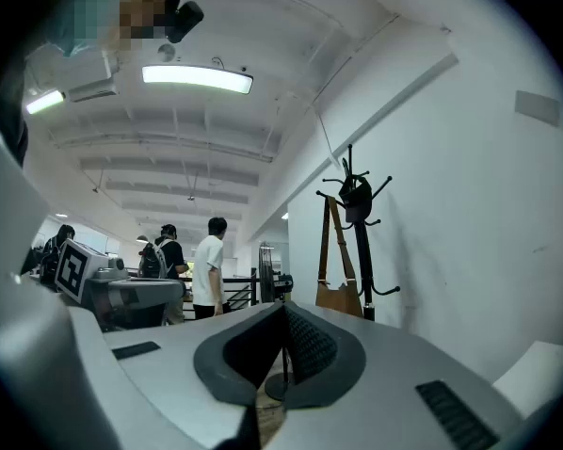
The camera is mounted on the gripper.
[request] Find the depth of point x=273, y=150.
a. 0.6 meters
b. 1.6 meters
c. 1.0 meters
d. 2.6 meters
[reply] d. 2.6 meters
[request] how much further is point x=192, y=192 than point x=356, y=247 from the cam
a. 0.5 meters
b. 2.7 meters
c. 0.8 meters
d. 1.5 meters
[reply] b. 2.7 meters
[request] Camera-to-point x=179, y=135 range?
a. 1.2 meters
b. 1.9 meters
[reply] b. 1.9 meters
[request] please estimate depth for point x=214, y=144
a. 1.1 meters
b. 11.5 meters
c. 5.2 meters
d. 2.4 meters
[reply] d. 2.4 meters
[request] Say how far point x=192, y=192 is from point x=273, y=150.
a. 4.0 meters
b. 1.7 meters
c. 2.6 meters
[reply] c. 2.6 meters
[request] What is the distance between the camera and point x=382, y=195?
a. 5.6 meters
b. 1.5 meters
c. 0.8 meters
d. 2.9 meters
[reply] c. 0.8 meters
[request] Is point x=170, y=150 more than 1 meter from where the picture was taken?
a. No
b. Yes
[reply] b. Yes
